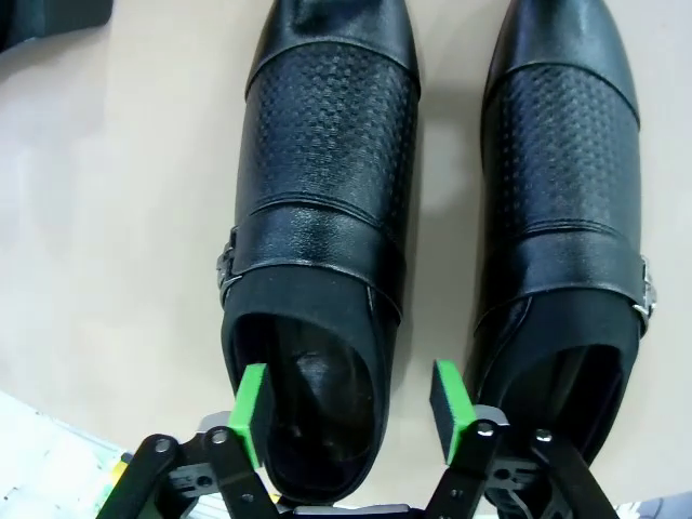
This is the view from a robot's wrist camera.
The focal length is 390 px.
For this image, determine the depth of the surface at x=248, y=32. Answer in cm. A rough figure will do. Number only. 19
depth of the surface at x=122, y=300 relative to the surface at x=376, y=260, how much more
Answer in cm. A rough figure will do. Number only. 12
How far into the scene is the surface at x=208, y=227, counting from the camera, in cm? A rough figure will do. Number only. 23
At what distance from the camera does the surface at x=127, y=110 appear, in cm? A rough figure will do. Number only. 21
From where this photo was taken, how far away is the surface at x=667, y=279, in cm? A rough figure will do. Number only. 19
distance the surface at x=127, y=110 and the surface at x=248, y=32
Answer in cm. A rough figure will do. Number only. 10
